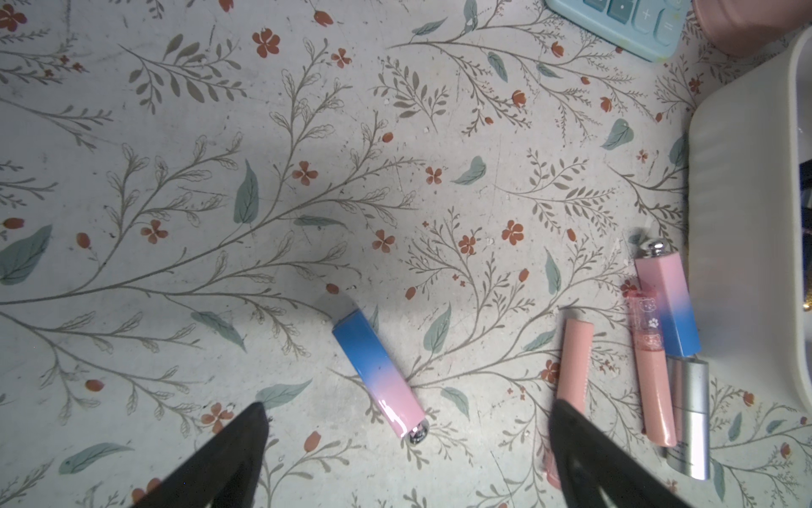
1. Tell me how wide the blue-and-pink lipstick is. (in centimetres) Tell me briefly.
Something like 1.9 cm.
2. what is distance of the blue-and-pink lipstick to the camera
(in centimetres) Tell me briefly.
The camera is 15.7 cm from the blue-and-pink lipstick.
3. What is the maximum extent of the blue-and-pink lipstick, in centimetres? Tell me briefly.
I'd put the blue-and-pink lipstick at 8.1 cm.
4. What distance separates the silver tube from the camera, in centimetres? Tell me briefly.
Roughly 20.4 cm from the viewpoint.
